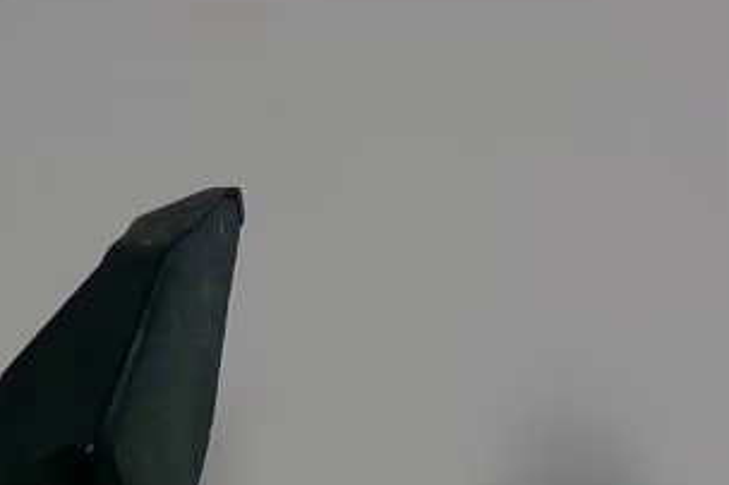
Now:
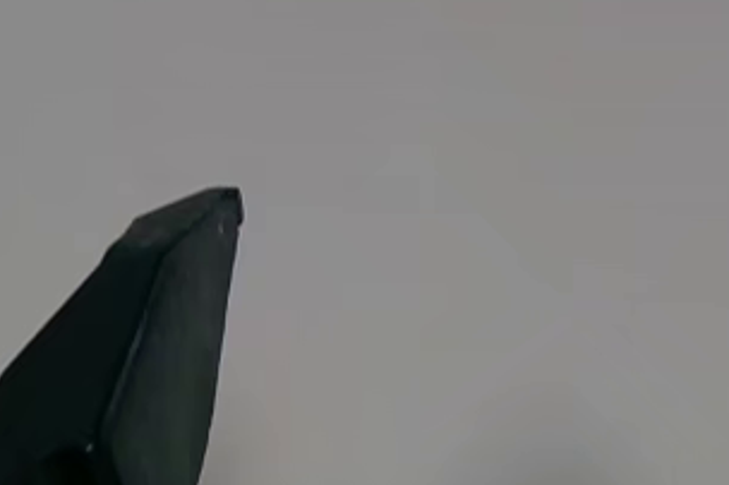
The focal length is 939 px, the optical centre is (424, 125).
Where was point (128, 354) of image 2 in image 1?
on the gripper
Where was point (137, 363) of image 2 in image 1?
on the gripper
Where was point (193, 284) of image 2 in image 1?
on the gripper
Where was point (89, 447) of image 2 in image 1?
on the gripper
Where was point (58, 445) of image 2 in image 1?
on the gripper
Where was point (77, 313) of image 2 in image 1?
on the gripper
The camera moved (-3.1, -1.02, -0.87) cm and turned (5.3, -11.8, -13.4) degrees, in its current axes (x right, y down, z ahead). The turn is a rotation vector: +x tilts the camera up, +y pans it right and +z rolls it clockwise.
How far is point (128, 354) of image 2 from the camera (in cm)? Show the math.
In image 1: it moves with the camera, so can't triangulate
Depth ~ 8.2 cm
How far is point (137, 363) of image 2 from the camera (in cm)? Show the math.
In image 1: it moves with the camera, so can't triangulate
Depth ~ 8.3 cm
